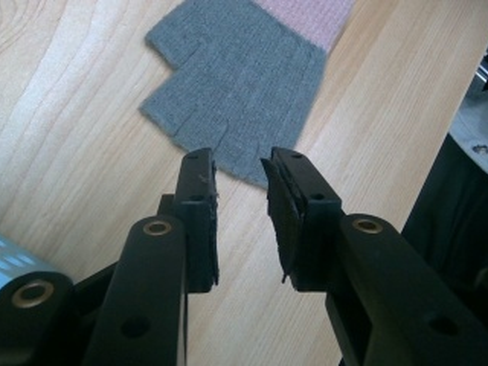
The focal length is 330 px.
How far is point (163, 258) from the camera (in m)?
0.066
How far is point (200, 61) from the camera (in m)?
0.199
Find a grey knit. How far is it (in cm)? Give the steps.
Pixel: (232, 102)
Edges: (149, 38), (302, 122)
Span in the image = sqrt((302 - 149)**2 + (122 - 38)**2) = 175 px
Actual span ~ 10.7 cm
Depth = focal length * actual span / span in the image = 330 * 10.7 / 175 = 20.2 cm
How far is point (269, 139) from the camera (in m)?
0.204
